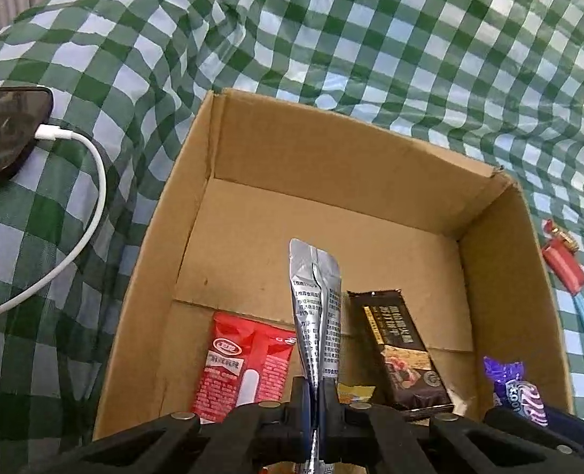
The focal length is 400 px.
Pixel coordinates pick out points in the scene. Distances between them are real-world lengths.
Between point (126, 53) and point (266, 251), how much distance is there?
0.21 meters

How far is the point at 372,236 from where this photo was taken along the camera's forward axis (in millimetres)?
372

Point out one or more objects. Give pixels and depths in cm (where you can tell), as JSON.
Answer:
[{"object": "dark chocolate bar", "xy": [398, 355], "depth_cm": 26.7}, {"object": "white cable", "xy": [75, 249]}, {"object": "red packet", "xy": [241, 371], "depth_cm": 26.2}, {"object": "flat silver sachet", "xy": [316, 307], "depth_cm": 15.0}]

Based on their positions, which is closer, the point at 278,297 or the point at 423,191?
the point at 278,297

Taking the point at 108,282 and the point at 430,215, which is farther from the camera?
the point at 430,215

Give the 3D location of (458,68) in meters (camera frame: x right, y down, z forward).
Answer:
(0.245, -0.264, 0.529)

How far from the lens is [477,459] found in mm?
63

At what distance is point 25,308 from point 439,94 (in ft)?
1.89

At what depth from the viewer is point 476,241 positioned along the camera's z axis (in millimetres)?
361

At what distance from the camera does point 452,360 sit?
1.026 feet

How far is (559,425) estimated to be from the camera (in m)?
0.14

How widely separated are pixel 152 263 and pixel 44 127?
105 millimetres

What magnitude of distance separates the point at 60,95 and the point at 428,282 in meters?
0.35

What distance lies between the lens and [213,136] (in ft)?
1.04

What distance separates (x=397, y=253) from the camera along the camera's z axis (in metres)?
0.37

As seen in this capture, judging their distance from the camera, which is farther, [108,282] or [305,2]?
[305,2]

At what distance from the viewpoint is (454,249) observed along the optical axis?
0.39 meters

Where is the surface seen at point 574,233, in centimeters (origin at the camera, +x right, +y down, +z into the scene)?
(42.9, -2.0, 49.9)
